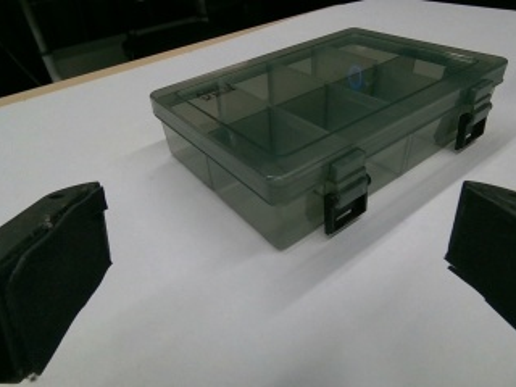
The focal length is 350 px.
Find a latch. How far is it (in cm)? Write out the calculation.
Location: (349, 181)
Edge pixels: (341, 228), (353, 150)
Size in the image = √((353 - 341)² + (228 - 150)²) = 79 px
Real size ≈ 4.0 cm
Depth = focal length × real size / size in the image = 350 × 4.0 / 79 = 17.7 cm
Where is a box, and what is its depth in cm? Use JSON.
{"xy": [299, 128], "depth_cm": 19.8}
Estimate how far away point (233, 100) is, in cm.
21.9
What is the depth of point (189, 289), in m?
0.163
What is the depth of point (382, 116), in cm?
18.1
